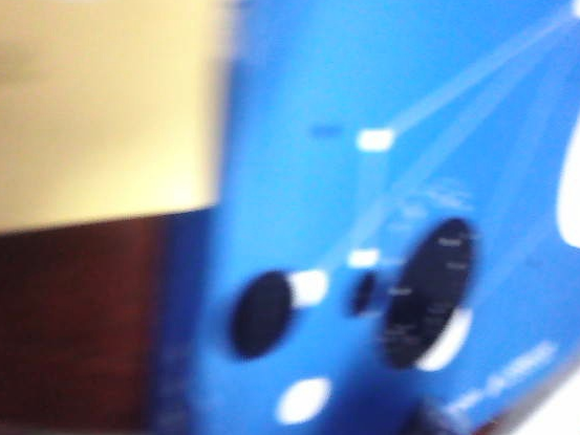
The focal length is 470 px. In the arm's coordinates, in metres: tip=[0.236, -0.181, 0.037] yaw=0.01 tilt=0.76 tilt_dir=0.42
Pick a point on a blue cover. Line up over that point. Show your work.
Blue cover: at (380, 179)
Spot straight below the gripper: (237, 413)
Offset right in the picture ~ 0.005 m
Offset up in the picture ~ 0.049 m
Picture right, in the arm's axes = (cos(yaw), sin(yaw)) = (cos(0.01), sin(0.01)) = (1.000, 0.010)
Picture up, in the arm's axes = (-sin(yaw), cos(yaw)) = (-0.010, 1.000)
Move = offset right * picture right + offset up * picture up = 0.005 * (1.000, 0.010) + 0.049 * (-0.010, 1.000) = (0.005, 0.049) m
Goal = tip + move = (0.236, -0.181) + (0.005, 0.049) = (0.241, -0.132) m
Length of the move = sqrt(0.005**2 + 0.049**2) = 0.049 m
Lined up to begin with (within 0.02 m)? 0.049 >= 0.02, so no
